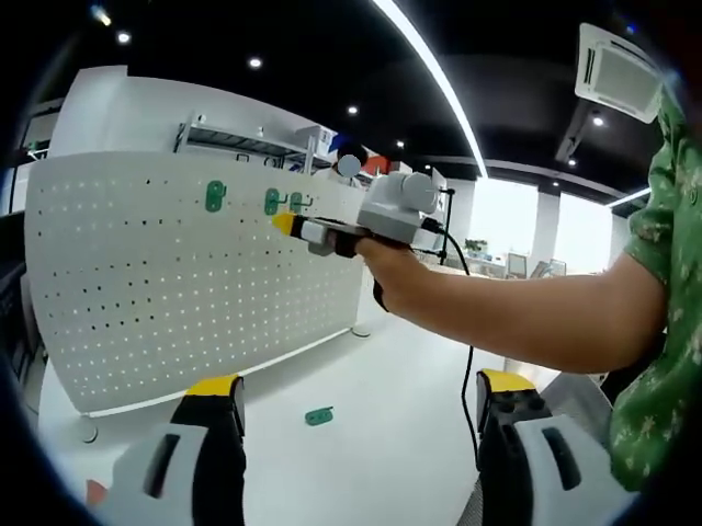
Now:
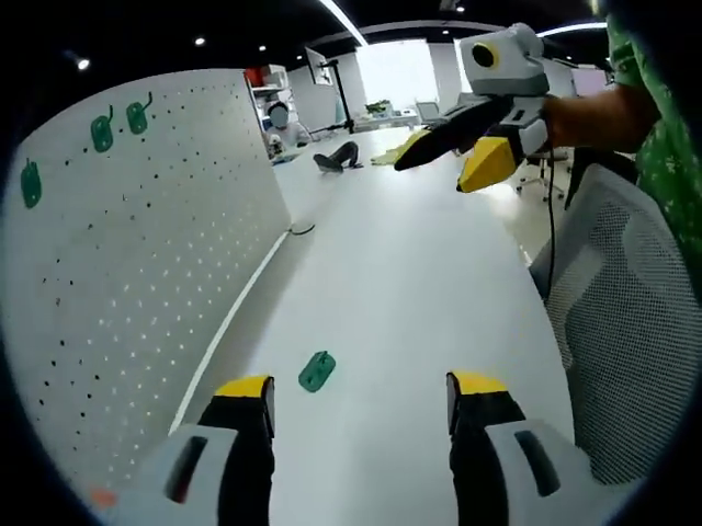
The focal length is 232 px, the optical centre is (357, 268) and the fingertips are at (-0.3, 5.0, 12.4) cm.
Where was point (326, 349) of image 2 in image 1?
[332, 407]
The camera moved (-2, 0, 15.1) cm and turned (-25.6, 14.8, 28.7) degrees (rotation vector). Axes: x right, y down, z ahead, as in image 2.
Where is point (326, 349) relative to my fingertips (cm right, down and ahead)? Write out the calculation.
Match in image 1: (332, 407)
Lens distortion: too large to triangulate
Depth ≈ 24.2 cm
Right of the camera ≈ -3.4 cm
Down from the camera ≈ 8.9 cm
From the fingertips = (right, down, depth) - fingertips = (-3.4, 8.9, 24.2) - (-0.3, 5.0, 12.4) = (-3.1, 3.9, 11.8) cm
Is that point where the fingertips would close? no
